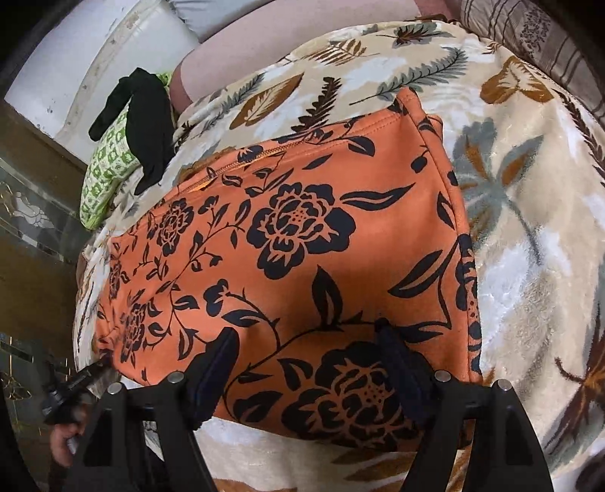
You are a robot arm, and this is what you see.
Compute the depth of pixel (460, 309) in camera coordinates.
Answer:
8.3 cm from the camera.
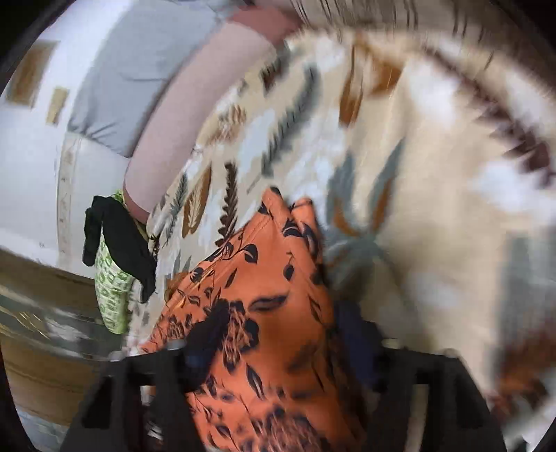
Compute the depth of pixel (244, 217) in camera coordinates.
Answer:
27.2 cm from the camera.
